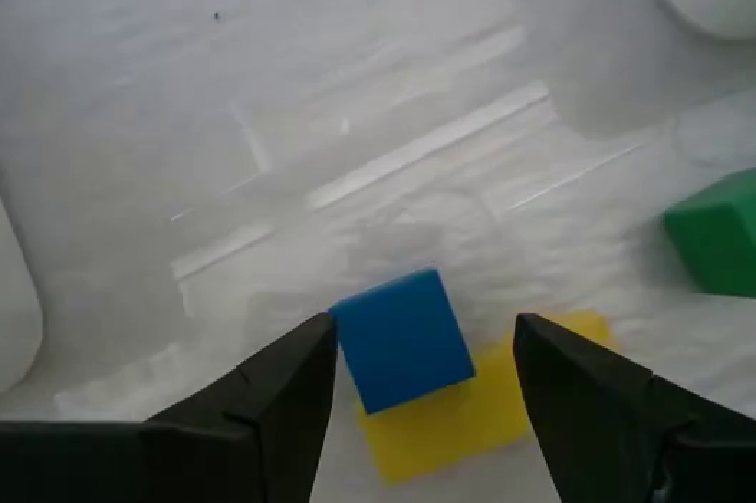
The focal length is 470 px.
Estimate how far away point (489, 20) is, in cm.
15.1
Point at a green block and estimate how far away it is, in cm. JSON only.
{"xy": [748, 226], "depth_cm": 11.7}
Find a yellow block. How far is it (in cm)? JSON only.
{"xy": [467, 418], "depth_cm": 13.4}
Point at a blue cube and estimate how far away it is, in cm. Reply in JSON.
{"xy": [400, 337], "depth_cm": 12.1}
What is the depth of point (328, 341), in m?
0.095
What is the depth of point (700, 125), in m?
0.148
